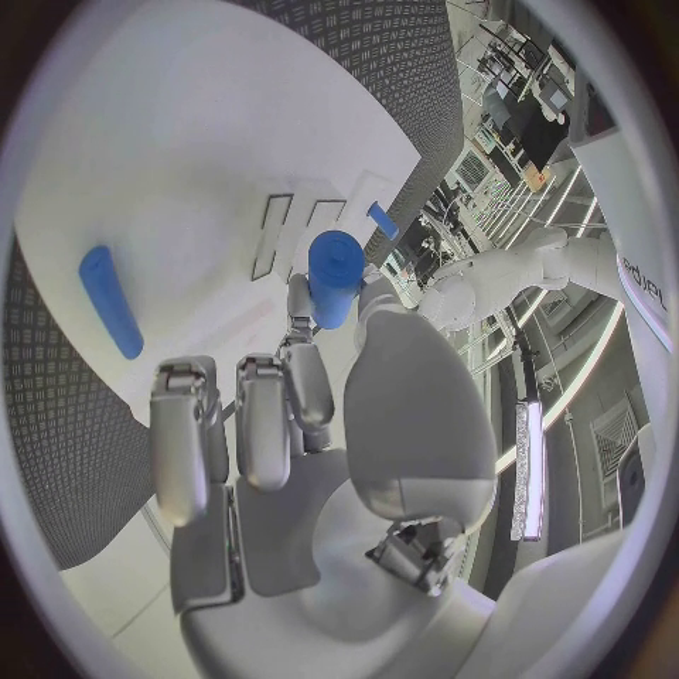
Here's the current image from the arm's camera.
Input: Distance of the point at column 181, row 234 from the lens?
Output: about 71 mm
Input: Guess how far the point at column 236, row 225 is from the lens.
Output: about 98 mm
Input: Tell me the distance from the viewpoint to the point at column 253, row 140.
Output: about 69 mm
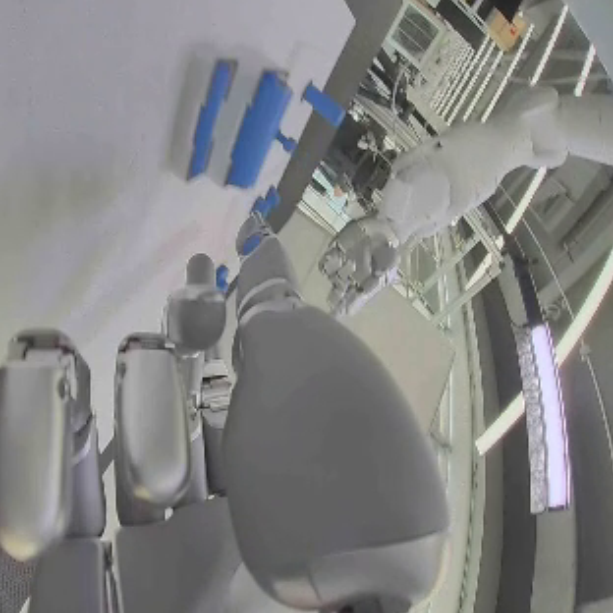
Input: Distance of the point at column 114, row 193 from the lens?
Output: about 94 mm
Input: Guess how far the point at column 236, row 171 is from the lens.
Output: about 162 mm
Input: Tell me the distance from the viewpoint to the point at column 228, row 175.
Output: about 164 mm
